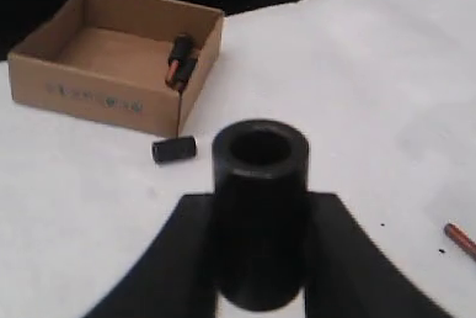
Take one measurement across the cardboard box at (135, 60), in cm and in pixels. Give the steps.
Real span: about 15.3 cm
Endpoints: (28, 36), (206, 76)
Span in pixels = sqrt((206 - 28)^2 + (76 - 36)^2) = 182 px
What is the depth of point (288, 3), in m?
0.713
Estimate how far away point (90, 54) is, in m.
0.575
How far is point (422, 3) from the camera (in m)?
0.743
